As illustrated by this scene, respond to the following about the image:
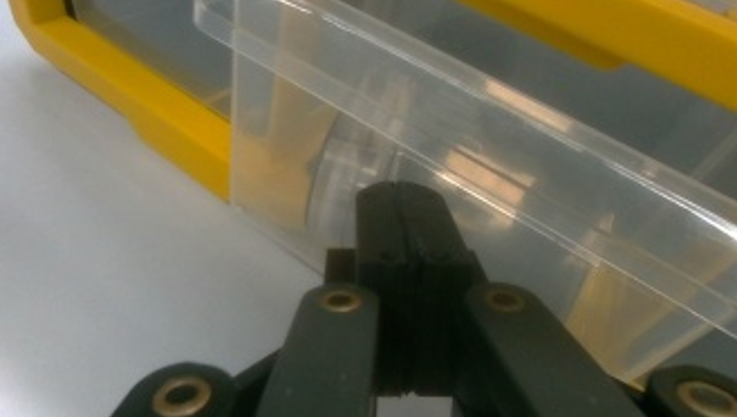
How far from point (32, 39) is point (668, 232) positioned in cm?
23.7

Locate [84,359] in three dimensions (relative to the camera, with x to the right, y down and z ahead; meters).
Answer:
(-0.082, 0.043, 0.138)

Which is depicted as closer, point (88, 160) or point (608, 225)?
point (608, 225)

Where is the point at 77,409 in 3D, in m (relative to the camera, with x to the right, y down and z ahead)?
(-0.079, 0.054, 0.130)

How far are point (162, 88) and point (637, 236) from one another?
0.171 m

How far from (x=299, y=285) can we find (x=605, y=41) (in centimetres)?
12.0

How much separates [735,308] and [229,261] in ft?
0.466

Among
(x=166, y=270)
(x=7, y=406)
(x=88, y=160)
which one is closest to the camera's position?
(x=7, y=406)

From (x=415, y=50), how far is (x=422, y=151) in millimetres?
18

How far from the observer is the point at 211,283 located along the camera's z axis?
16.4cm

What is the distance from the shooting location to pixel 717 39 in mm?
83

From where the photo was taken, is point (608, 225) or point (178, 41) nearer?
point (608, 225)

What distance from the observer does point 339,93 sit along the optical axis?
85 mm

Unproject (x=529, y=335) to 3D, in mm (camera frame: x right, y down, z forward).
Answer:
(21, 16, 65)

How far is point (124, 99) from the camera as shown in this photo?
0.183 metres

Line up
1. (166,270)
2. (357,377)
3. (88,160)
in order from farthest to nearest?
(88,160) > (166,270) > (357,377)

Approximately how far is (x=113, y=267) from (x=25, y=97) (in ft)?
0.323

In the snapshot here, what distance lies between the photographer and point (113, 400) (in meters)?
0.133

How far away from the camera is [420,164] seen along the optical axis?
94 mm

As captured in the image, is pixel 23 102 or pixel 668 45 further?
pixel 23 102

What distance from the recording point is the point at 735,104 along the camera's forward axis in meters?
0.086

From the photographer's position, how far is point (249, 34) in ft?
0.286

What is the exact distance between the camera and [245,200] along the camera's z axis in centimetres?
17.3
